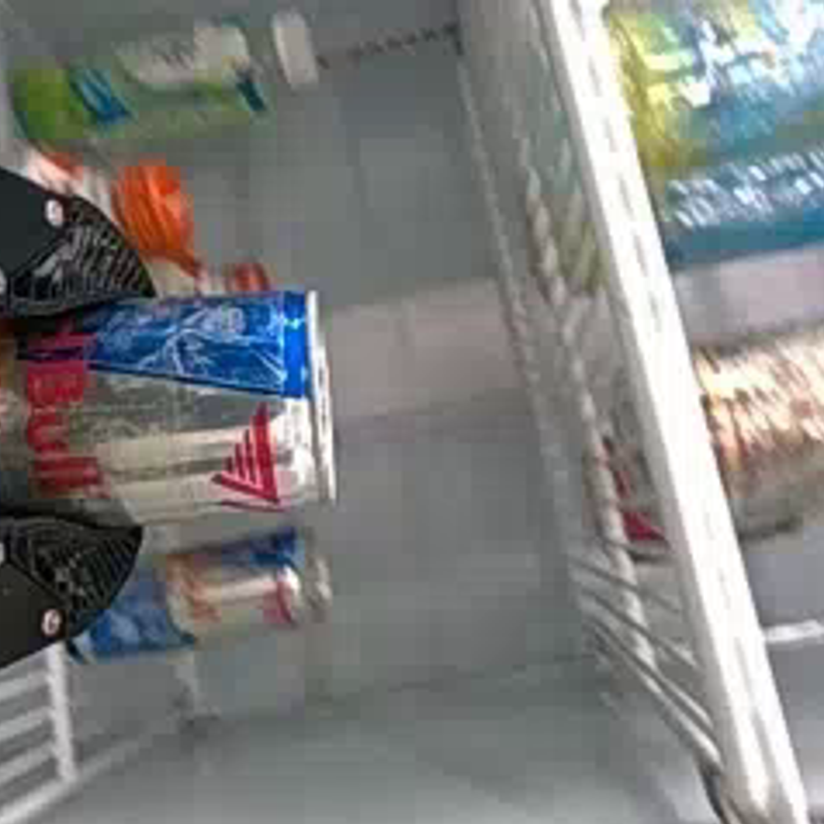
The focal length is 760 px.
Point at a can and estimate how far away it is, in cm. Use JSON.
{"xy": [223, 593], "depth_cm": 37.1}
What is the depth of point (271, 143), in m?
0.611
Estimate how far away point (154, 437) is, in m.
0.159
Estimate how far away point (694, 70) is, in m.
0.251
